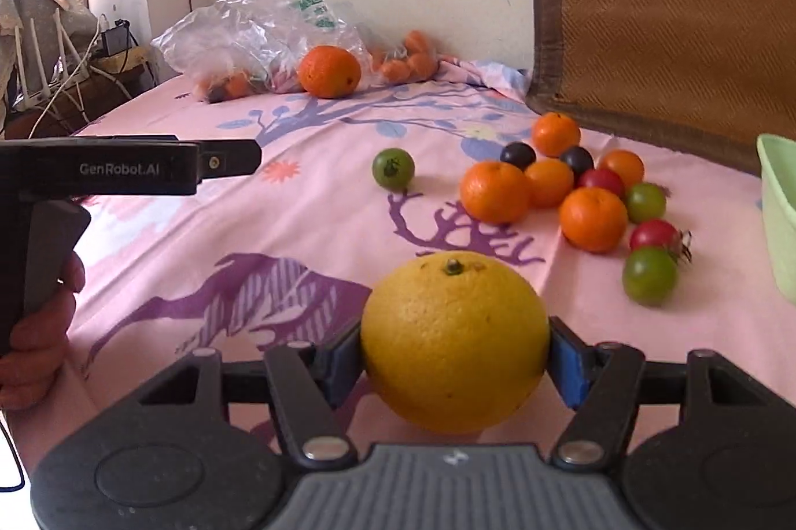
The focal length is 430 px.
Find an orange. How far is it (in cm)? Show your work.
Location: (593, 215)
Opposite edges: (562, 203), (623, 234)
Apparent size = sqrt((623 - 562)^2 + (234 - 203)^2) = 68 px
Real size ≈ 3.8 cm
Distance = focal length * real size / apparent size = 430 * 3.8 / 68 = 24.0 cm
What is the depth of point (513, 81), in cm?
48.7
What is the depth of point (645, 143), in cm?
37.8
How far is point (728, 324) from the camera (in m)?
0.180
